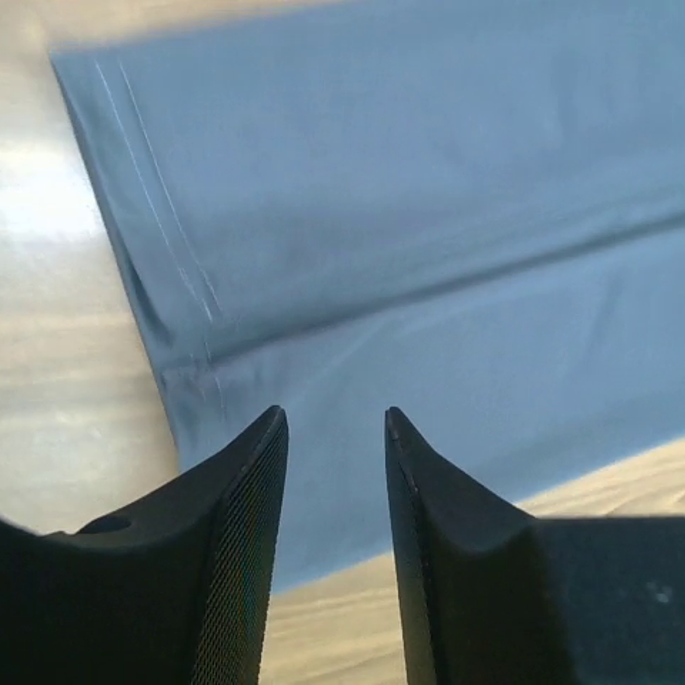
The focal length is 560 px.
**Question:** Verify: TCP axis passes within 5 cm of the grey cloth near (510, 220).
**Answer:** no

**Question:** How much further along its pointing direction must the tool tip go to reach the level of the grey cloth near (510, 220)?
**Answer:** 10.8 cm more.

